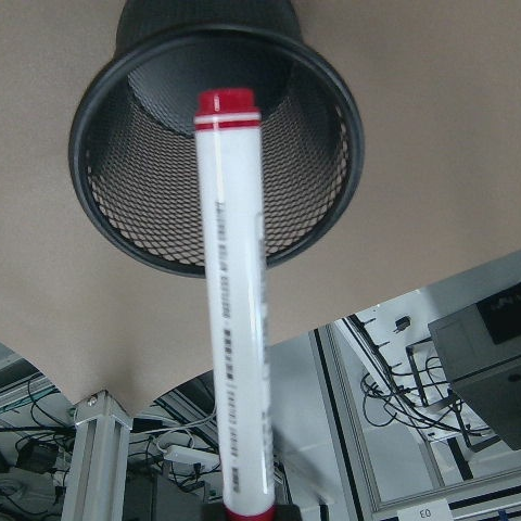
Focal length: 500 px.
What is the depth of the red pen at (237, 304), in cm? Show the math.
Real size ≈ 1.3 cm
Edges: (209, 306), (265, 303)
Size in the image = √((265 − 209)² + (306 − 303)²) = 56 px
Distance from the camera = focal length × real size ÷ size in the image = 500 × 1.3 ÷ 56 = 11.6 cm
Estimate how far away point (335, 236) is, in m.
0.317
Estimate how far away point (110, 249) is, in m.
0.317
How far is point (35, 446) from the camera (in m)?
1.938
